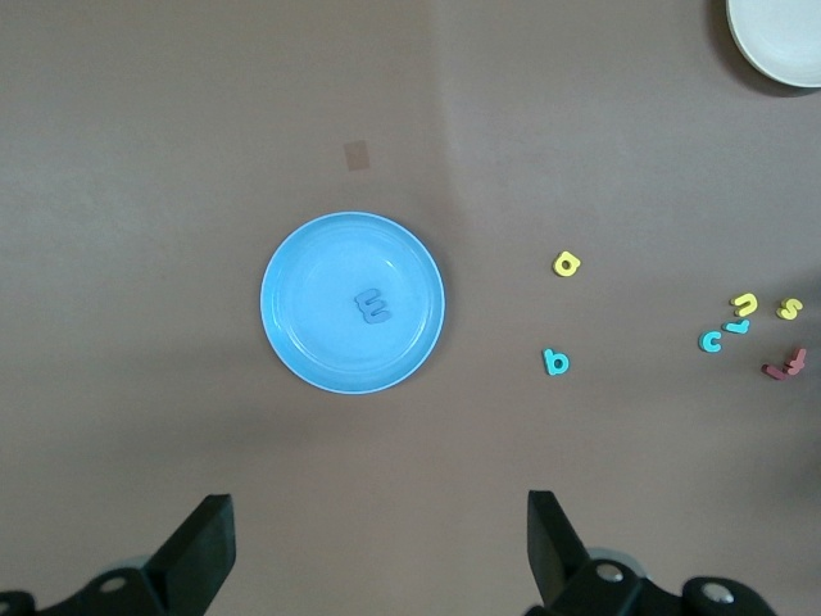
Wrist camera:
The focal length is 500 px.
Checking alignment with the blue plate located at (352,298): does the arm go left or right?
Left
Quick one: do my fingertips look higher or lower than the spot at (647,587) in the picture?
Higher
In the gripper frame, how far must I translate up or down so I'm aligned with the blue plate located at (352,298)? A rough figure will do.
0.04 metres up
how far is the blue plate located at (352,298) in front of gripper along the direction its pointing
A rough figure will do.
0.40 metres
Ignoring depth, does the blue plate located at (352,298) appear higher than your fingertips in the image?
Yes
